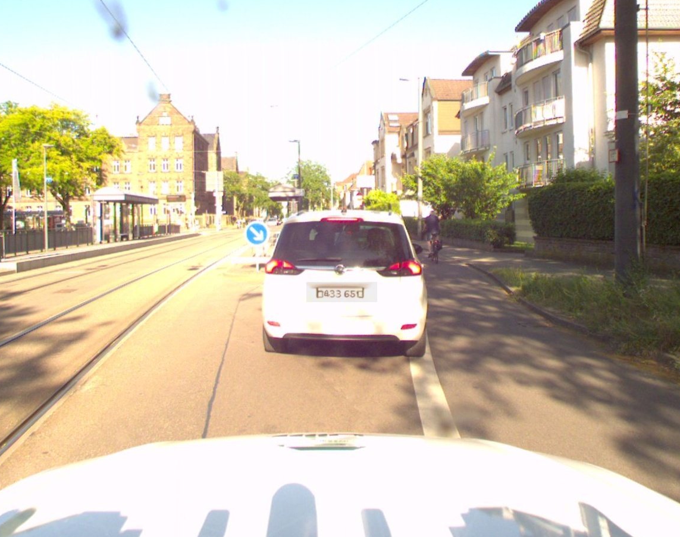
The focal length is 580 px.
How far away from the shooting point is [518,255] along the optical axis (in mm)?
21159

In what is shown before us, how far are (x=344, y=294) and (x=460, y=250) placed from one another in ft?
65.2

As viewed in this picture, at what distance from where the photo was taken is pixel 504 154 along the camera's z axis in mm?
34387

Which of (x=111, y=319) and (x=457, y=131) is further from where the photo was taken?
(x=457, y=131)

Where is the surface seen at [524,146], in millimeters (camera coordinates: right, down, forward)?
(9532, -6329, 30149)

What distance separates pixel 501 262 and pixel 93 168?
51.0 m

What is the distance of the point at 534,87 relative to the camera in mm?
28632

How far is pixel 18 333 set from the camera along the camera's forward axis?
7971mm

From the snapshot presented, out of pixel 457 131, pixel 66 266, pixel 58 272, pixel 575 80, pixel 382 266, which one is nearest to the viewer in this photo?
pixel 382 266

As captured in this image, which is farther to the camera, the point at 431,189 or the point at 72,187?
the point at 72,187

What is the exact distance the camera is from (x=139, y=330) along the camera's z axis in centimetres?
804

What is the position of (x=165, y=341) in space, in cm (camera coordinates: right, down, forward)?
(-224, 89, 738)

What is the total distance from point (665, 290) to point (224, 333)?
18.4 ft

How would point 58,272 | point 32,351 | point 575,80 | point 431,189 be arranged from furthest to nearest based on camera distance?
1. point 431,189
2. point 575,80
3. point 58,272
4. point 32,351

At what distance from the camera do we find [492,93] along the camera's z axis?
34.5 meters

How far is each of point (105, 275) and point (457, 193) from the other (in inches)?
772

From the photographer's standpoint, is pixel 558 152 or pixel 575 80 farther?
pixel 558 152

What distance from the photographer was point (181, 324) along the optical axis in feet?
27.3

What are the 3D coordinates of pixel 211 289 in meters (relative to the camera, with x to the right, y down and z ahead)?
(-2.82, 0.42, 12.47)

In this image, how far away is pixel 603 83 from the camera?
2350 cm

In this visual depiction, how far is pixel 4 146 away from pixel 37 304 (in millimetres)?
48894

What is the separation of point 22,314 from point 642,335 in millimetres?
9075

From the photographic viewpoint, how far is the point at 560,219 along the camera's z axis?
1747 cm
